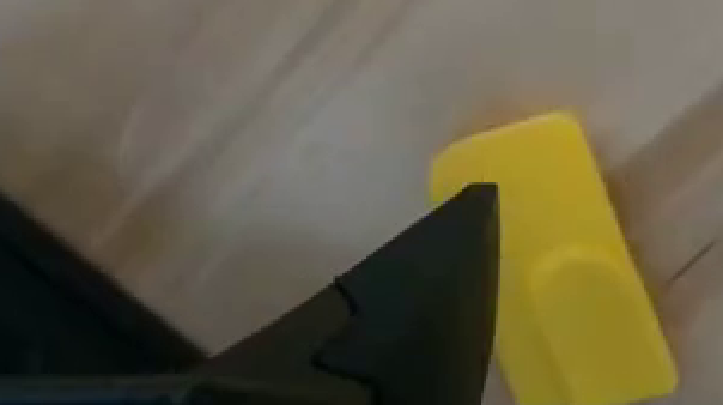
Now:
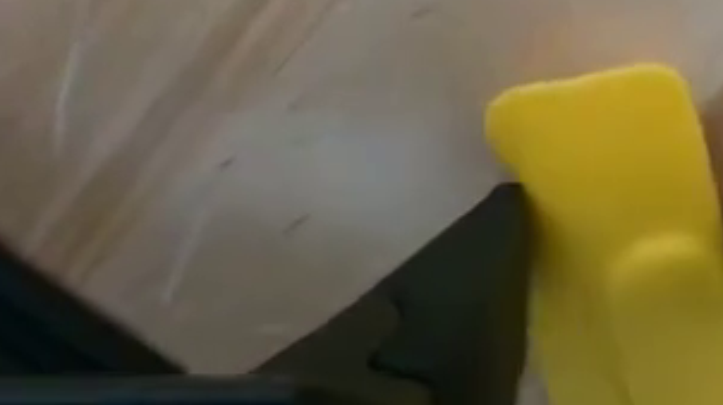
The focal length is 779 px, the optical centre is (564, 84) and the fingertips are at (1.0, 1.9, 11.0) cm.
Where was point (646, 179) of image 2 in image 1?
[555, 204]
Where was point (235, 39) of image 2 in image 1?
[270, 97]
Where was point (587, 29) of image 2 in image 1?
[531, 98]
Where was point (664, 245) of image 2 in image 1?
[575, 255]
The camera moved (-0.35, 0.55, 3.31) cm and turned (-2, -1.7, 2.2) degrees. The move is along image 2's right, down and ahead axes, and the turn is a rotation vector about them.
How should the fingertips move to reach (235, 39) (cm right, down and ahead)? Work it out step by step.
Same point in image 1: (270, 97)
Lens distortion: small
With the camera's turn undone = (270, 97) rotated by (2, 1.7, -2.2) degrees = (296, 81)
Shift in x = 296 - 235 = 61 px
Pixels from centre = 296 - 564 = -268 px
Depth = (focal length * move right - pixels from centre * move ahead) / shift = (779 * (-0.35) - (-268) * 3.31) / 61 = (-272.65 - (-887.08)) / 61 = 614.43 / 61 = 10.1 cm
Right of the camera = (x - centre x) * depth / focal length = (235 - 564) * 10.1 / 779 = -4.3 cm
Down from the camera = (y - centre y) * depth / focal length = (39 - 84) * 10.1 / 779 = -0.6 cm
From the fingertips = (right, down, depth) - fingertips = (-4.3, -0.6, 10.1) - (1.0, 1.9, 11.0) = (-5.3, -2.5, -0.9) cm
Is that point where the fingertips would close? no
